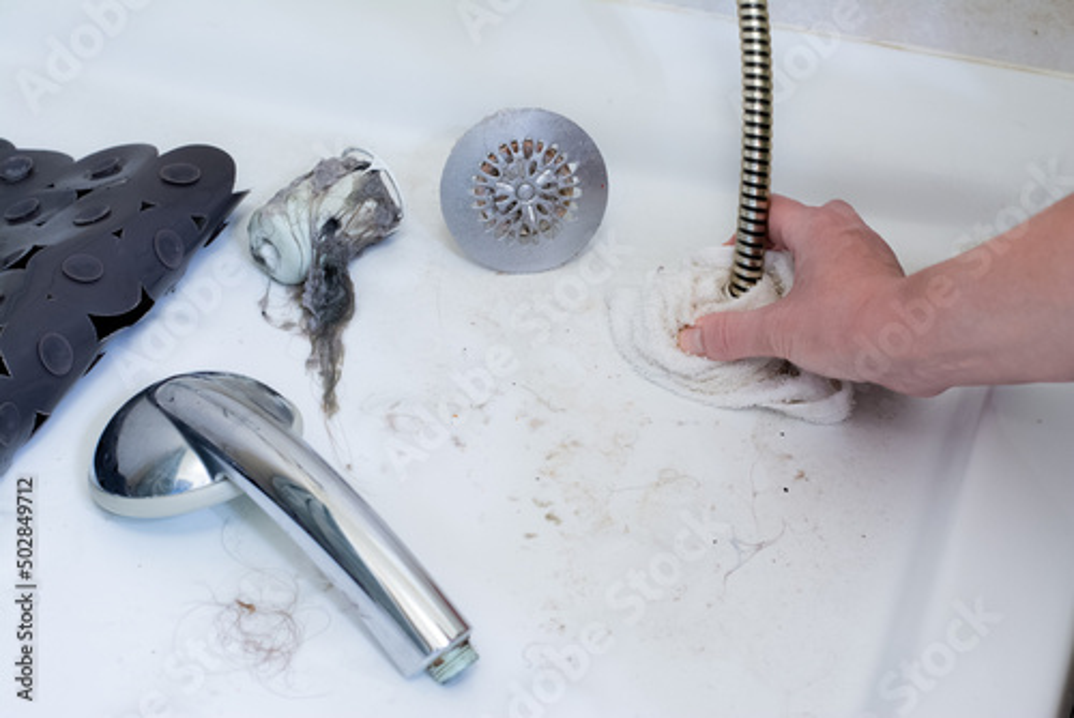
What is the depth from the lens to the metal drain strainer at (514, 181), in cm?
57.5
